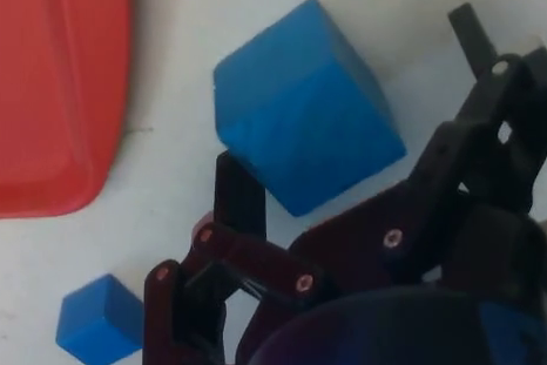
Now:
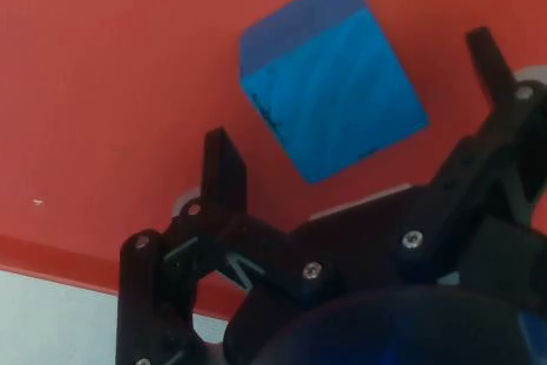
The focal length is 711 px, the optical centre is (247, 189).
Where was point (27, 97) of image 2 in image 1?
out of view
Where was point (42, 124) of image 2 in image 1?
out of view
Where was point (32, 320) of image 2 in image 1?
out of view
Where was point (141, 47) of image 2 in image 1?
out of view
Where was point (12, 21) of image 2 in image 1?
out of view
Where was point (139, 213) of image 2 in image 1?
out of view
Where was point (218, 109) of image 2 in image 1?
out of view
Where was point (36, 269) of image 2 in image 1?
out of view
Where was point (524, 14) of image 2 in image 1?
out of view
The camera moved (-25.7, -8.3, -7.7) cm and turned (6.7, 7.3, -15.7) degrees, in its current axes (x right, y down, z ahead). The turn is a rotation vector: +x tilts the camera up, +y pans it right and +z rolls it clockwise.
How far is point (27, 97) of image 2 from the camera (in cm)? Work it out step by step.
Same point in image 1: out of view, so can't triangulate
Depth ≈ 29.3 cm
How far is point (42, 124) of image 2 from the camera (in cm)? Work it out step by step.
Same point in image 1: out of view, so can't triangulate
Depth ≈ 30.0 cm
